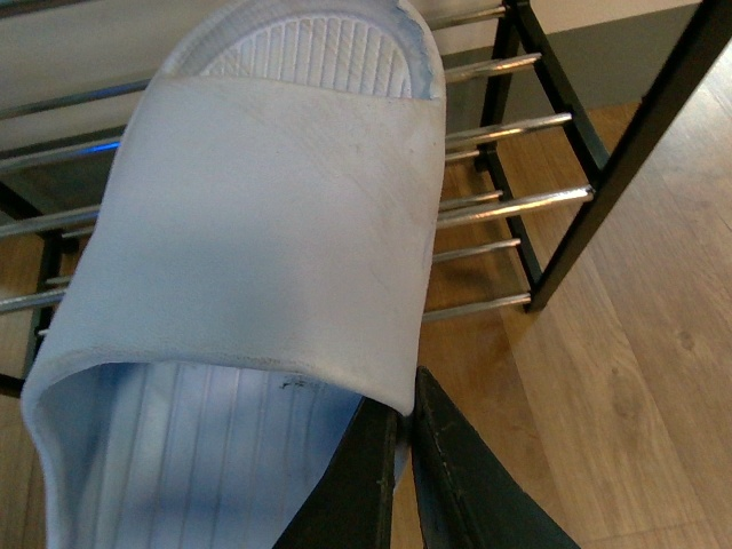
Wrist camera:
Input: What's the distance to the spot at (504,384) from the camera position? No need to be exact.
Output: Approximately 0.47m
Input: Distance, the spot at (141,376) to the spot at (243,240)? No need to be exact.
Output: Approximately 0.05m
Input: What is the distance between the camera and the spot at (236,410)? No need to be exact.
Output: Approximately 0.12m
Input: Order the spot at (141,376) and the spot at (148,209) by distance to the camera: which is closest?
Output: The spot at (148,209)
